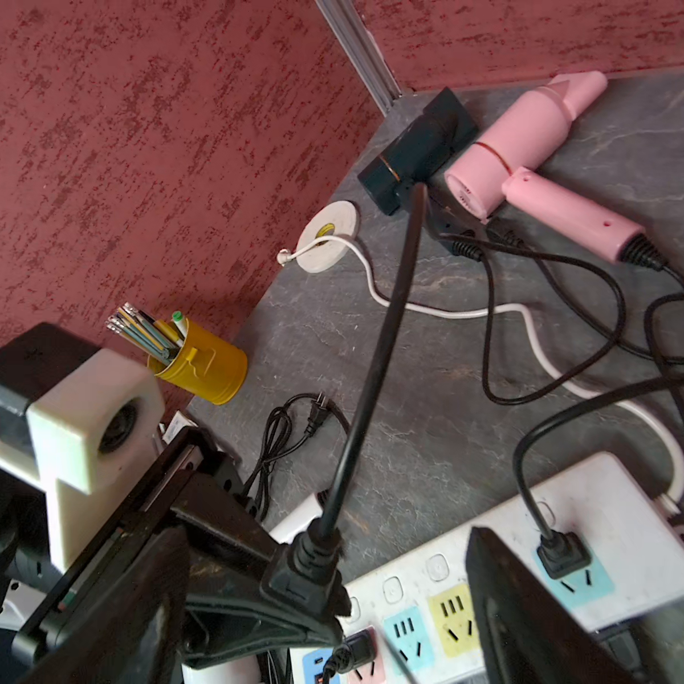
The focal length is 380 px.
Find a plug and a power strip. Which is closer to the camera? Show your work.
Plug: at (564, 554), depth ≈ 23.8 cm
Power strip: at (411, 599), depth ≈ 29.4 cm
Comparison: 23.8 < 29.4
Closer: plug
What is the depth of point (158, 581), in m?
0.081
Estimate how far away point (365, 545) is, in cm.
36.6
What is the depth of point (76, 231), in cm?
55.2
